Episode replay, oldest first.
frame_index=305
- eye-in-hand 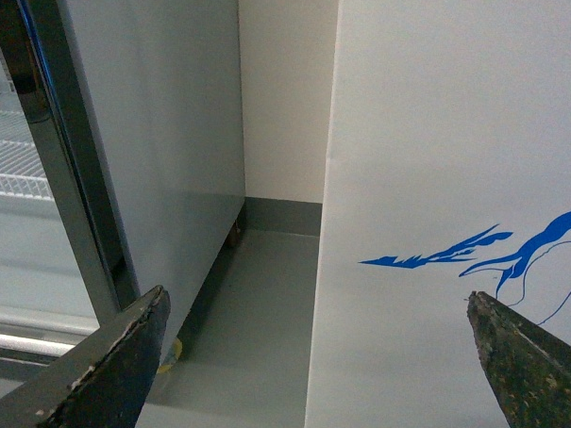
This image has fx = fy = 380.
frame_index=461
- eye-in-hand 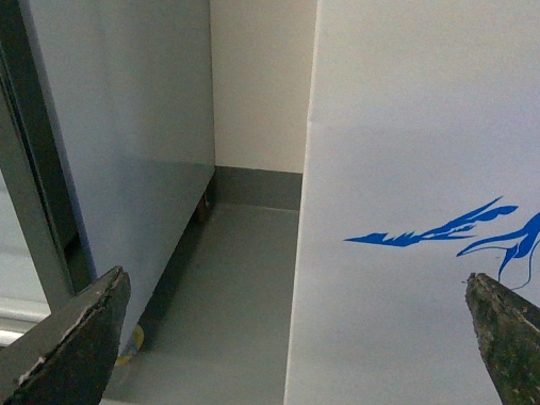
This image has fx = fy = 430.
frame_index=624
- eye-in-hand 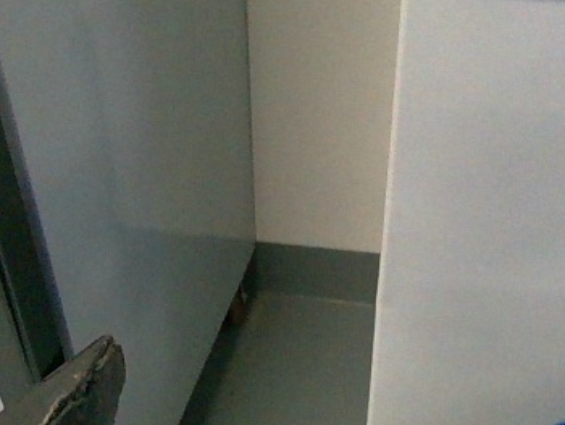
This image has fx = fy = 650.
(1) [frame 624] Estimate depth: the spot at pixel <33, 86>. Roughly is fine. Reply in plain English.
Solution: It's 40 cm away.
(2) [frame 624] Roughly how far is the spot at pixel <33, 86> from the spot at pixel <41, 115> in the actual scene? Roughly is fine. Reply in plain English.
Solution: Somewhere around 2 cm.
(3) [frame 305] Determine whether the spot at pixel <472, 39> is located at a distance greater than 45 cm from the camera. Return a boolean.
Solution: false
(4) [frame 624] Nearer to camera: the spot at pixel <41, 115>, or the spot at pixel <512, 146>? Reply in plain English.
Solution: Should be the spot at pixel <512, 146>.
